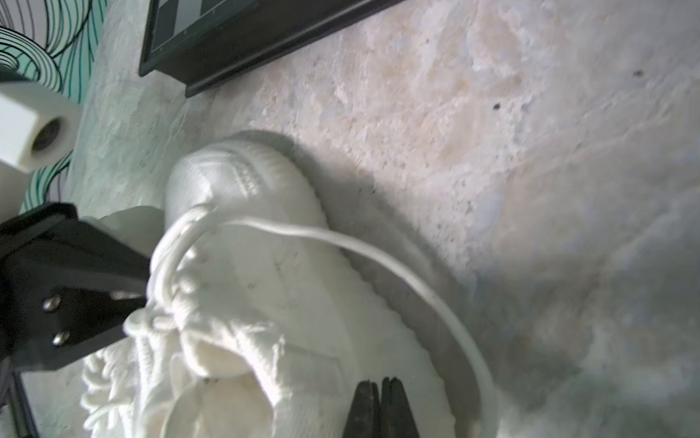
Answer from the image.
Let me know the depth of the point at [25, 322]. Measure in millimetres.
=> 186 mm
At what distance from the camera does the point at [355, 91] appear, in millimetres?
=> 167 mm
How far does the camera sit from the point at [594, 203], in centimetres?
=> 9.8 cm
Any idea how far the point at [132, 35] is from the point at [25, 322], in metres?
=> 0.439 m
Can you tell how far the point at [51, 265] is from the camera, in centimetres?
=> 17.7 cm
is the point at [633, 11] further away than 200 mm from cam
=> Nope
